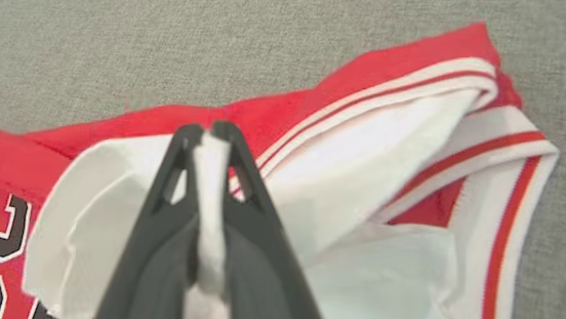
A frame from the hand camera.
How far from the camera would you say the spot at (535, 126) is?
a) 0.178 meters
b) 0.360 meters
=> a)
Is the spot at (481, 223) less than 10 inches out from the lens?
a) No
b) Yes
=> b)
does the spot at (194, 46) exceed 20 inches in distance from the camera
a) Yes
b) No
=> b)
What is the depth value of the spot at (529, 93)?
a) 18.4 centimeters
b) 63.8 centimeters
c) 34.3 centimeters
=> a)
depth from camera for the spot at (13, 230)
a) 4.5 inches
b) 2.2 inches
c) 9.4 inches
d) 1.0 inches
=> c)
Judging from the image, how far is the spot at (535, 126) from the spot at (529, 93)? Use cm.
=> 1.3 centimeters
